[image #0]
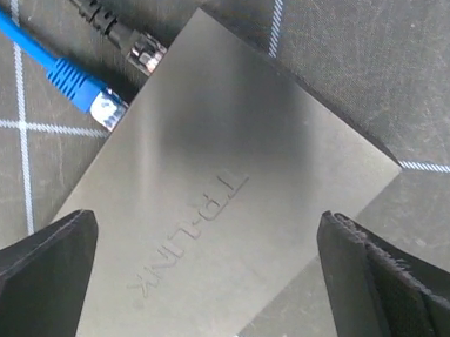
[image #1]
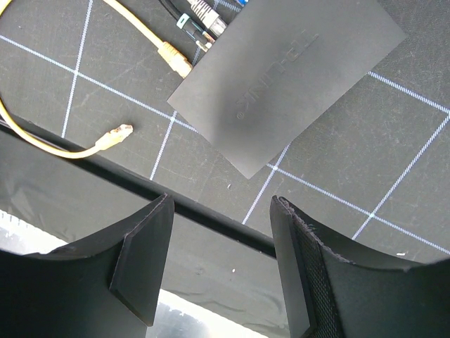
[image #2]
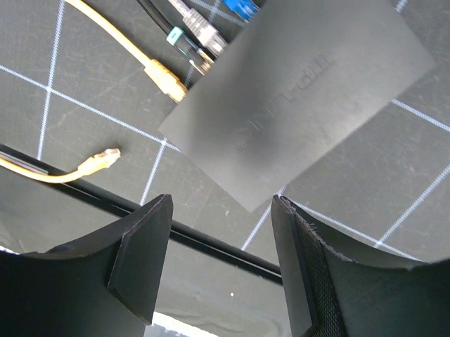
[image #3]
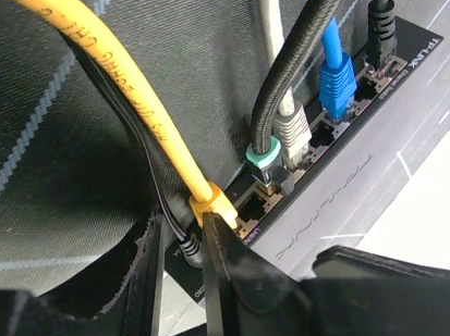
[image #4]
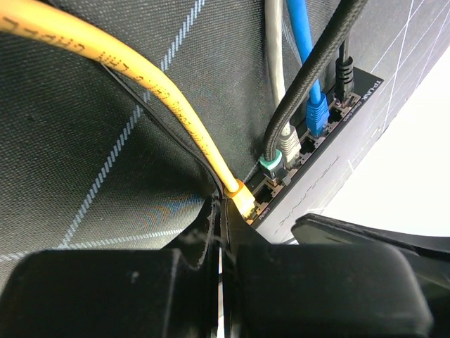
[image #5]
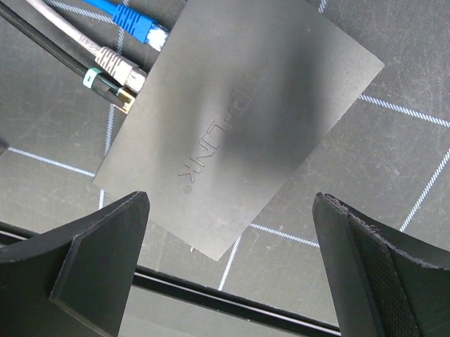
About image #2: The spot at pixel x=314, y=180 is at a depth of 231mm.
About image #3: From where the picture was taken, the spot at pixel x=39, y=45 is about 79mm away.
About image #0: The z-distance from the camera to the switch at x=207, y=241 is 195mm.
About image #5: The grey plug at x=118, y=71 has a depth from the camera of 182mm.
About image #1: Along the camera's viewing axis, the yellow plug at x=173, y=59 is 229mm out.
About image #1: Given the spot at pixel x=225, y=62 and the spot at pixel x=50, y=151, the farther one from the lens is the spot at pixel x=50, y=151.
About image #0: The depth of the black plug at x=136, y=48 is 176mm.
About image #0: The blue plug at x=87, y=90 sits 184mm from the camera.
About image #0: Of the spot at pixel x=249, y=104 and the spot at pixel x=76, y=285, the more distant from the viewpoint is the spot at pixel x=249, y=104.
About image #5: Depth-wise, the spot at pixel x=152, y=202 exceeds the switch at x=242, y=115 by 32mm.
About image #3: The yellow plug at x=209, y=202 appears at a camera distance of 146mm.
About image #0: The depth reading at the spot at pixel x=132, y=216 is 193mm.
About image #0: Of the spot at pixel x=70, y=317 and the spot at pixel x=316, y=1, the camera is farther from the spot at pixel x=316, y=1.
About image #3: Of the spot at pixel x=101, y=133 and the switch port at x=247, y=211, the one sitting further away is the switch port at x=247, y=211.
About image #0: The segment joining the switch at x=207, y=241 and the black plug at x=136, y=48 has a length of 83mm.
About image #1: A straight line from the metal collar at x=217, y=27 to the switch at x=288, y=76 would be 68mm long.
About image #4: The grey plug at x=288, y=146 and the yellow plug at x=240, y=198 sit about 38mm from each other.
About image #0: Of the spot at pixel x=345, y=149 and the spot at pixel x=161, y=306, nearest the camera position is the spot at pixel x=345, y=149.
